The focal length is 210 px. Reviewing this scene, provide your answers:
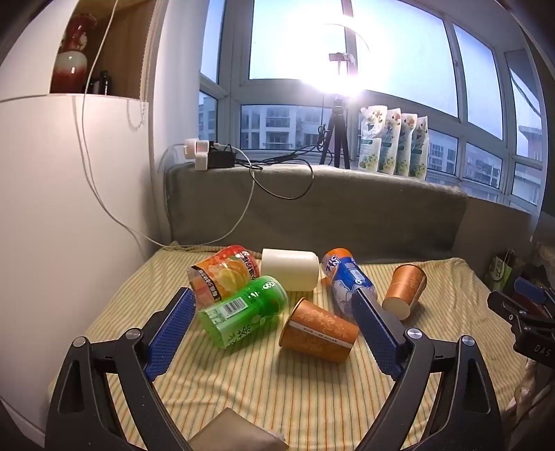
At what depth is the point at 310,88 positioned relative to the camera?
3.287 feet

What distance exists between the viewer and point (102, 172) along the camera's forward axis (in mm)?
311

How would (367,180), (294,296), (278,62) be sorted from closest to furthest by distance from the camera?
1. (294,296)
2. (367,180)
3. (278,62)

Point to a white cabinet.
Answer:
(69, 207)

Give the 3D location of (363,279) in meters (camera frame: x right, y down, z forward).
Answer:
(0.136, 0.074, 0.298)

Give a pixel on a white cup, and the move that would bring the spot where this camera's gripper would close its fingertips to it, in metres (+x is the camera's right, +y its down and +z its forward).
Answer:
(289, 269), offset (0.026, 0.027, 0.209)

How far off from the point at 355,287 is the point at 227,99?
116.3 cm

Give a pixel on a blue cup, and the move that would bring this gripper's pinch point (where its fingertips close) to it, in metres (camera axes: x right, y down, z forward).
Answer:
[344, 277], offset (0.111, 0.038, 0.184)

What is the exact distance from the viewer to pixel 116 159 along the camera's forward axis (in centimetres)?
34.5

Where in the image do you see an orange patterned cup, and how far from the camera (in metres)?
(320, 329), 0.221 metres

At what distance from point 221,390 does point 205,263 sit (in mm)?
180

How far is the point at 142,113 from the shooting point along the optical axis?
15.62 inches

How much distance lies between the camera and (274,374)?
213 millimetres

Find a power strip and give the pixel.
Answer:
(201, 152)

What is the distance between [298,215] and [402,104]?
116.3 centimetres

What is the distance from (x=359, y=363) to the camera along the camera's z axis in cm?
22.1

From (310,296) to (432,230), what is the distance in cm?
40.4

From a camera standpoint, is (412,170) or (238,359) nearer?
(238,359)

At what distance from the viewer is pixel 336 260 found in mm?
361

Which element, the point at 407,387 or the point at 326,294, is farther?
the point at 326,294

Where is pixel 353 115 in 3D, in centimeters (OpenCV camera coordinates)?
(46.2, -66.6, 104.0)

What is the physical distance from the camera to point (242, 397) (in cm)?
18.1

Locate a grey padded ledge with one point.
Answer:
(347,205)
